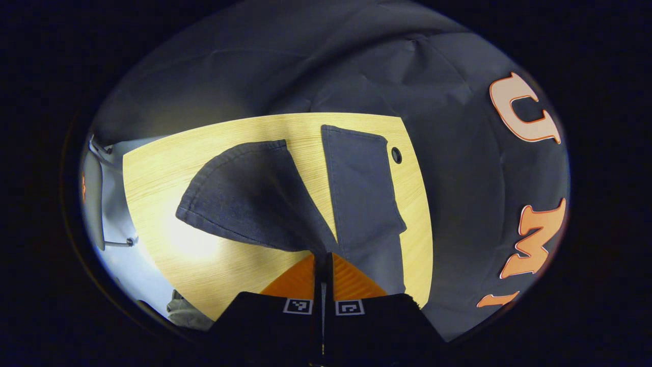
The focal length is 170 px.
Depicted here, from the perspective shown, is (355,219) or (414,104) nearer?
(355,219)

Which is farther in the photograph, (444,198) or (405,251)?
(444,198)

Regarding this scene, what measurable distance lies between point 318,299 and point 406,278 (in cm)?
59.8

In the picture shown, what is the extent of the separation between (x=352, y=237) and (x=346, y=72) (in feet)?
2.452

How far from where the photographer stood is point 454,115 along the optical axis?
16.80 inches

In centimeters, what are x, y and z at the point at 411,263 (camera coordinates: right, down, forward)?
(32.7, 32.4, 49.0)

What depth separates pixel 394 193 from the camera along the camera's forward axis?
46.2 centimetres

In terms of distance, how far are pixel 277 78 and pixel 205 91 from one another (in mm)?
296

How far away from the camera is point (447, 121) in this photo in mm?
463

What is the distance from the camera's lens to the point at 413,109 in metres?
0.568

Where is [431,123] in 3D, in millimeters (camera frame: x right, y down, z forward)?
(448, -308, 532)

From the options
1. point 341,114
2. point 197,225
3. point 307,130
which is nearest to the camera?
point 197,225

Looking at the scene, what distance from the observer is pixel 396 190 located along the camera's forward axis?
0.472 metres

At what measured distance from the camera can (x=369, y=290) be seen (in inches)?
2.90

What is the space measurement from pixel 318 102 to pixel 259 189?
28.68 inches

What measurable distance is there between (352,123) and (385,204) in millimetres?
272

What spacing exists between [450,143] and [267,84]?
790 millimetres

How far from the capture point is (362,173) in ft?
1.305

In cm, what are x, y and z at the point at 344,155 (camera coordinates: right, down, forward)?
(4.6, -8.4, 37.2)

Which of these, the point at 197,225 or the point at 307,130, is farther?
the point at 307,130

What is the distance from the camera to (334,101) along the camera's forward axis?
0.717 meters

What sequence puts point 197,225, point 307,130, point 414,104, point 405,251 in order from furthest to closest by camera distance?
point 414,104
point 405,251
point 307,130
point 197,225

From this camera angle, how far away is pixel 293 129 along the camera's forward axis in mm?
314
